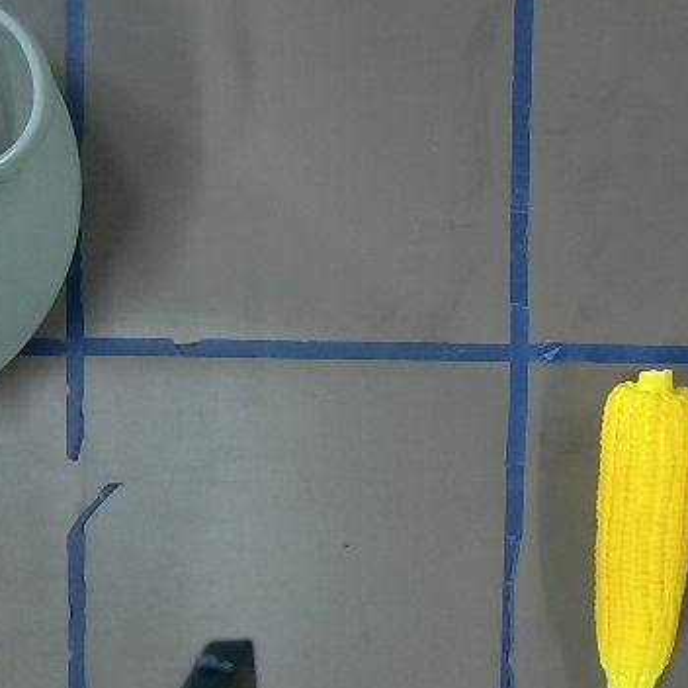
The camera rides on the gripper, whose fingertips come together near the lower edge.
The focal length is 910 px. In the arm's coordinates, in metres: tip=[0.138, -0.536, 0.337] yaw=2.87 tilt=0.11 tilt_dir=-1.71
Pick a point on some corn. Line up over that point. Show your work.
Corn: at (653, 419)
Spot straight below the gripper: (496, 437)
Error right in the picture ≈ 0.078 m
Error up in the picture ≈ 0.012 m
Picture right, in the arm's axes = (cos(yaw), sin(yaw)) = (cos(2.87), sin(2.87)) = (-0.963, 0.268)
Picture up, in the arm's axes = (-sin(yaw), cos(yaw)) = (-0.268, -0.963)
Move = error right × picture right + error up × picture up = 0.078 × (-0.963, 0.268) + 0.012 × (-0.268, -0.963) = (-0.078, 0.009) m
Target = tip + move = (0.138, -0.536) + (-0.078, 0.009) = (0.060, -0.527) m
Length of the move = √((-0.078)² + 0.009²) = 0.079 m
Already lined up (within 0.02 m)? 0.079 ≥ 0.02, so no
